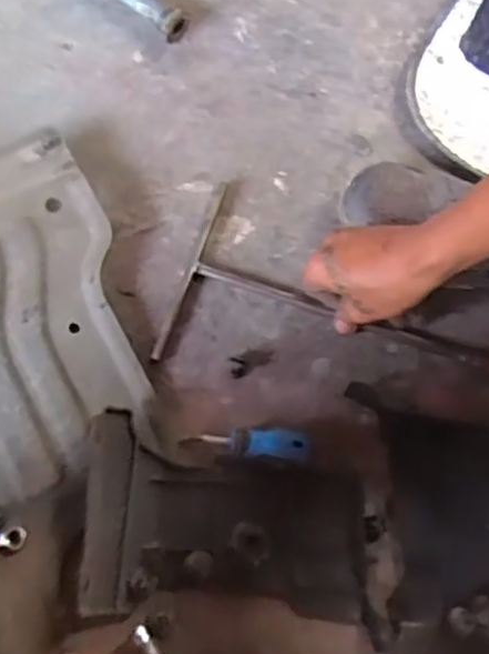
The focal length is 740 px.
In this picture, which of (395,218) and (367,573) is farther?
(395,218)

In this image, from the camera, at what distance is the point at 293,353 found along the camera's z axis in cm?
63.7

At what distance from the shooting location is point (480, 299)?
680mm

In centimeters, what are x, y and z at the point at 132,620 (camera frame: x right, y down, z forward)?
(-7.9, 20.6, 53.5)

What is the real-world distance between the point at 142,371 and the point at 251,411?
0.094 meters

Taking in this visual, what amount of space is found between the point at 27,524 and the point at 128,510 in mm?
75

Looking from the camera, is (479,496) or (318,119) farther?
(318,119)

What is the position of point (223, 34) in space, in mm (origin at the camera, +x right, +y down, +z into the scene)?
(-22, -307, 764)

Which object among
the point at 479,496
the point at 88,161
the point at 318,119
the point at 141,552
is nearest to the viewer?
the point at 141,552

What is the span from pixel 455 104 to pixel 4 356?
19.90 inches

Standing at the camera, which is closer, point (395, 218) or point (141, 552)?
point (141, 552)

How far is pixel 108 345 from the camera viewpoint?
605mm

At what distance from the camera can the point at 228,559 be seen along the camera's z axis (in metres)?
0.559

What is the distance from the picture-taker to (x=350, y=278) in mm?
567

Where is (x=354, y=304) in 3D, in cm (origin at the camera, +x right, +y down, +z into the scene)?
(8.4, -1.8, 57.3)

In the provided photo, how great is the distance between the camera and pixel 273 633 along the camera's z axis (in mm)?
546

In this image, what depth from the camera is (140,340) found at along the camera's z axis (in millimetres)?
617

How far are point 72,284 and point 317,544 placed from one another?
28.4cm

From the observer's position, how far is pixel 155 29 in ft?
2.428

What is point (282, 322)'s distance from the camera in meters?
0.644

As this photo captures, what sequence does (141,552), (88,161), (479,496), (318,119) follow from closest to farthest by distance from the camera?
(141,552) → (479,496) → (88,161) → (318,119)

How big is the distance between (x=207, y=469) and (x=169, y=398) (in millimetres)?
66

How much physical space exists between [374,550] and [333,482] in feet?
0.189
